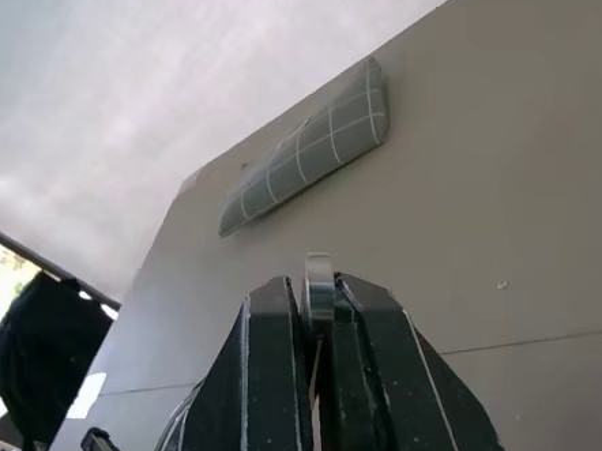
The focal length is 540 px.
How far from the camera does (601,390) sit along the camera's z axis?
0.756 ft

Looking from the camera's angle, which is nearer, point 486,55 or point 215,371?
point 215,371

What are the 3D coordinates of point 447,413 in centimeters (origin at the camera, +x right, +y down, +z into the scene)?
(1.7, 2.2, 6.3)

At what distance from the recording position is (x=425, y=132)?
43.8 centimetres

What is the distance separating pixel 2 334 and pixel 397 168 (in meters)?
0.939

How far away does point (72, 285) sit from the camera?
1101mm

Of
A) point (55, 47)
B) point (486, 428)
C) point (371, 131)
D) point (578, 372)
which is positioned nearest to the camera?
point (486, 428)

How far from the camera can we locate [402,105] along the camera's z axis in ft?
1.602

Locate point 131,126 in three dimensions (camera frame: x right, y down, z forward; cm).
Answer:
(-31.6, -18.5, 99.9)

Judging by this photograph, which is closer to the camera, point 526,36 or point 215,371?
point 215,371

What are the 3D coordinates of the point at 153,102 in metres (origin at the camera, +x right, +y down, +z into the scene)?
(-0.263, -0.217, 0.957)

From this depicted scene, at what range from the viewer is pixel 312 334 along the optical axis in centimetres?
7.5

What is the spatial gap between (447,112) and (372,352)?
39.0 centimetres

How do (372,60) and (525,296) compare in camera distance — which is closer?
(525,296)

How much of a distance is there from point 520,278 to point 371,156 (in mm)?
213

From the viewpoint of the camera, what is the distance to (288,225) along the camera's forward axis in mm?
524

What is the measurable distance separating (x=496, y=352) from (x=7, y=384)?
1063 mm

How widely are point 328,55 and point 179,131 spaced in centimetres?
32.8

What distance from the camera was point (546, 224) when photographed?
301 millimetres

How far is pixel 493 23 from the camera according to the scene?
460mm

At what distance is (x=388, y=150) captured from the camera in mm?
462

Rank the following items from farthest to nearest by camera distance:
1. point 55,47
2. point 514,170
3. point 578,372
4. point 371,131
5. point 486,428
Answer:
point 55,47 > point 371,131 > point 514,170 > point 578,372 > point 486,428

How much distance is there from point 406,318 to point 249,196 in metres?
0.491
